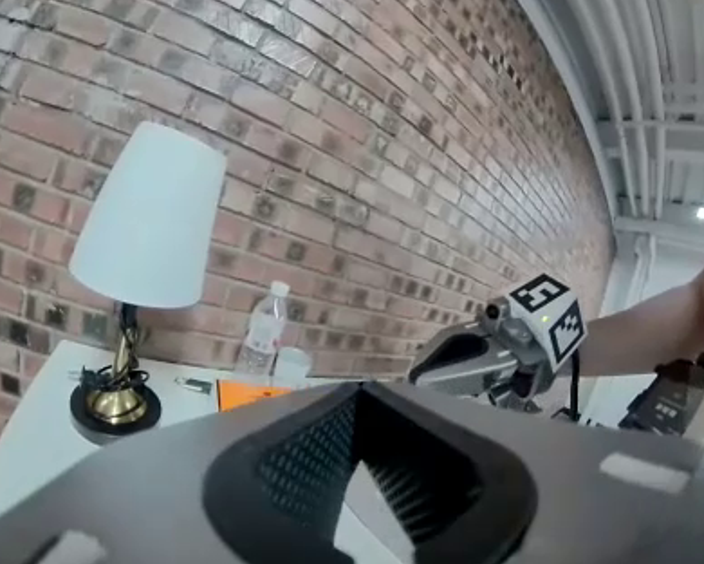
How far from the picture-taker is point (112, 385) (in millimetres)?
277

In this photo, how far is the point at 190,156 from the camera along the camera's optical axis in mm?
229

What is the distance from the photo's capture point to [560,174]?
3.712 feet

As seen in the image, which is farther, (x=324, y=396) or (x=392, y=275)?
(x=392, y=275)

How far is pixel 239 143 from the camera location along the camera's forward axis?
17.15 inches

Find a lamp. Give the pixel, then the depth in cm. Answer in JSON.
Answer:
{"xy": [141, 261], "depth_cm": 22.1}

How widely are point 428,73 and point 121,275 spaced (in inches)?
31.19

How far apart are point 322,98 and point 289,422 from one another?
1.912ft

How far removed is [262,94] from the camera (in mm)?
425

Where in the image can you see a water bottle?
(269,328)

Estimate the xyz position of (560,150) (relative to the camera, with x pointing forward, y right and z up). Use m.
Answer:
(1.087, 1.069, 0.640)

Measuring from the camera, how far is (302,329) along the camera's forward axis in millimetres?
618

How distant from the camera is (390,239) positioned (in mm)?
675

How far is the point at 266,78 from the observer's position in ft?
1.369

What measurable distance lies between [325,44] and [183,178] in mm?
465

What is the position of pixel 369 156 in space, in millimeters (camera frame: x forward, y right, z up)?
(576, 40, 285)

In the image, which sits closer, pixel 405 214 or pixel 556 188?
pixel 405 214

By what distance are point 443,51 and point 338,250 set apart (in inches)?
25.44

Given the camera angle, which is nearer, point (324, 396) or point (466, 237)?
point (324, 396)
